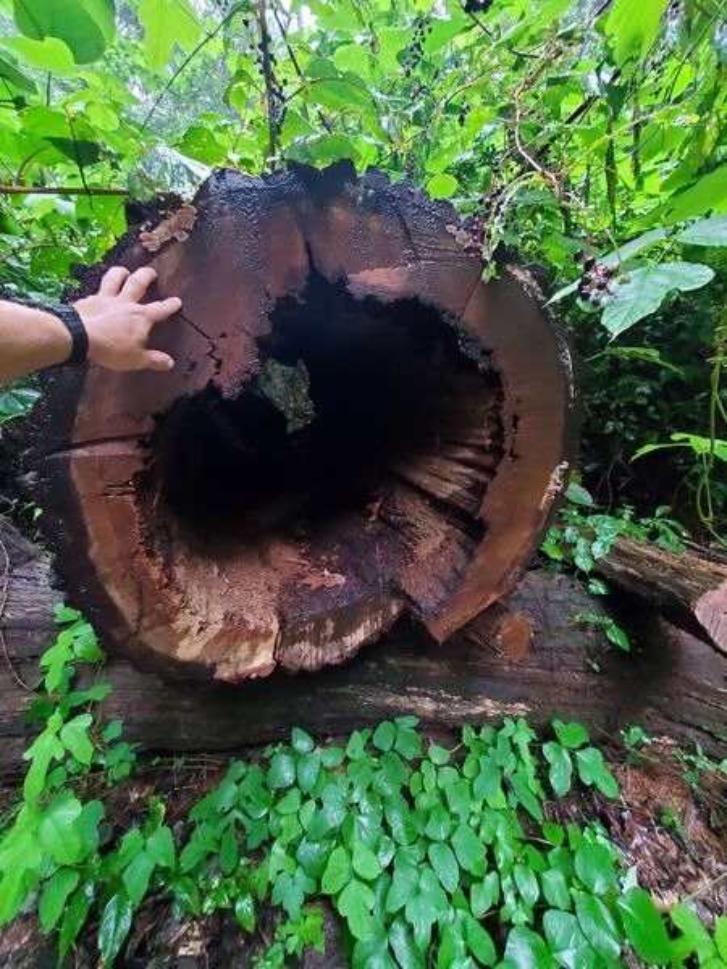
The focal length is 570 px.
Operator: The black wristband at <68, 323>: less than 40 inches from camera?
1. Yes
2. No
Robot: 1.
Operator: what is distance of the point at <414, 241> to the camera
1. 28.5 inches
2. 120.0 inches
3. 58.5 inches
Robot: 1.
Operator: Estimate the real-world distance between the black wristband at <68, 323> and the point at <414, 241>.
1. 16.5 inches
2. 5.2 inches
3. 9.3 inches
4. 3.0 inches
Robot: 1.
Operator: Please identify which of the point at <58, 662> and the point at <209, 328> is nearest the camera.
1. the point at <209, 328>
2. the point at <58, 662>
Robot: 1.
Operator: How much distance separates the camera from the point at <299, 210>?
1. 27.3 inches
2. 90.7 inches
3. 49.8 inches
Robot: 1.
